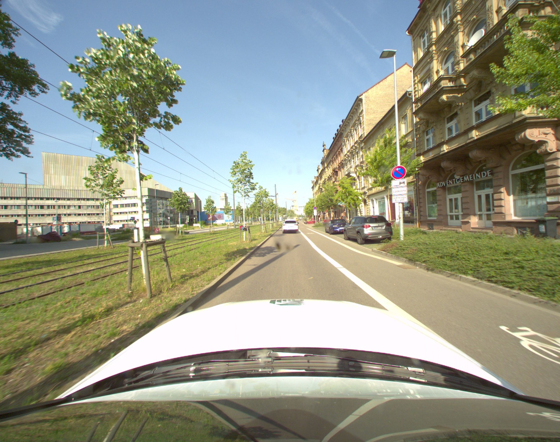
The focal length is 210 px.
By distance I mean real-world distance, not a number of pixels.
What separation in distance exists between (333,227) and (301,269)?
13134mm

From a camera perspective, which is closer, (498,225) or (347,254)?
(347,254)

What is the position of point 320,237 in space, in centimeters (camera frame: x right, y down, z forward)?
(287, 136, 1663)

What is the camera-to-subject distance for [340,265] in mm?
6833

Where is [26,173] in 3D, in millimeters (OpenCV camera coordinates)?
(-32780, -5802, 26626)

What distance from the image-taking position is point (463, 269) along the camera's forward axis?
513cm

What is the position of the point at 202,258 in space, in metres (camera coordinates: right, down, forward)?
(-3.38, 1.61, 8.75)

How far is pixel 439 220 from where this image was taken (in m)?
15.9

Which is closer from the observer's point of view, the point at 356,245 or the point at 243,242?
the point at 356,245

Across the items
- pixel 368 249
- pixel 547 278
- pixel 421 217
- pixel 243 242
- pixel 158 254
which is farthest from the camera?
pixel 421 217

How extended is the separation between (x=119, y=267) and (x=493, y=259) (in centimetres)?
1146

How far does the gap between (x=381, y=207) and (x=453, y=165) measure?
14.0 m

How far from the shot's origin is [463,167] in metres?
13.2

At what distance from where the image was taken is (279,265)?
699cm

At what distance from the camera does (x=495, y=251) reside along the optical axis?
5.10 m

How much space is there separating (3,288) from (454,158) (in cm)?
2070

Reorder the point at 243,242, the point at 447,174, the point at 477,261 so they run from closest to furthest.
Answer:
the point at 477,261, the point at 243,242, the point at 447,174

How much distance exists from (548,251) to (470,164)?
11.1 meters

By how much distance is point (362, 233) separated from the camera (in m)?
11.4

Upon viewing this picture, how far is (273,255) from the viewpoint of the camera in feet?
29.6

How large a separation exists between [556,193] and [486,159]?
368cm

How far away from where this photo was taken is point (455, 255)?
224 inches

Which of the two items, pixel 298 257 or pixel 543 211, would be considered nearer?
pixel 298 257
